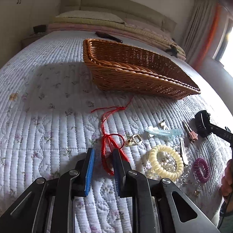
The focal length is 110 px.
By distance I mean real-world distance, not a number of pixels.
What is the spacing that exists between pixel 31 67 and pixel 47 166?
26.0 centimetres

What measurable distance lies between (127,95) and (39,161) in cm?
18.2

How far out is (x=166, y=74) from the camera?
1.071 ft

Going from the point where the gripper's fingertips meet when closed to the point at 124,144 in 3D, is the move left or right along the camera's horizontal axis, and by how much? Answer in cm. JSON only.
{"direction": "right", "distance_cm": 2.5}

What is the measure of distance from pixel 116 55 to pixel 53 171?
0.997 feet

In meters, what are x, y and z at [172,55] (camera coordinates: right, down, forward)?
(0.705, -0.753, 1.076)

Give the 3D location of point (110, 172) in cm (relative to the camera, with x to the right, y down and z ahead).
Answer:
(-0.5, 6.1, 11.1)

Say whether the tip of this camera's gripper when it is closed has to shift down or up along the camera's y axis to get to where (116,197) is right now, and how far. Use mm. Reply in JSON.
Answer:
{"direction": "down", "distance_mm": 45}

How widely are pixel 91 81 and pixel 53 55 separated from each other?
0.651ft

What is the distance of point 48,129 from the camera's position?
4.80 inches

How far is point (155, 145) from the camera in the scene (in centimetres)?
15.5

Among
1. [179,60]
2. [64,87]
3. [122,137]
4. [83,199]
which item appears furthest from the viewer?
[179,60]

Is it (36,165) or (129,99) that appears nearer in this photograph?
(36,165)

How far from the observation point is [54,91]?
16.6 cm

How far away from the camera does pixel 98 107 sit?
0.555 feet

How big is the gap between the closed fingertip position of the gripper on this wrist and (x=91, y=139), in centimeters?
2.2

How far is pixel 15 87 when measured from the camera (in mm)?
148

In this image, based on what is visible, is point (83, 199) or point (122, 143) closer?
point (83, 199)

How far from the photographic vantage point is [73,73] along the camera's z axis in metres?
0.216

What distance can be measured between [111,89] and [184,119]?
0.179 meters

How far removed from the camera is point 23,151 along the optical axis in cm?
9.3

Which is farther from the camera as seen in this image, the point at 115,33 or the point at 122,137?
the point at 115,33

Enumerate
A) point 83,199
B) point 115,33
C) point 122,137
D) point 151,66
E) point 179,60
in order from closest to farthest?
point 83,199
point 122,137
point 151,66
point 115,33
point 179,60

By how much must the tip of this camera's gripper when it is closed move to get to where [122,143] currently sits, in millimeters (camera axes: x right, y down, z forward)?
(23, -7, 13)

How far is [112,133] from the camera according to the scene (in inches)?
5.76

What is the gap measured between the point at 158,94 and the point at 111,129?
148 mm

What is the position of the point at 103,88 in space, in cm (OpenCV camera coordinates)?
(-2.2, -5.0, 19.1)
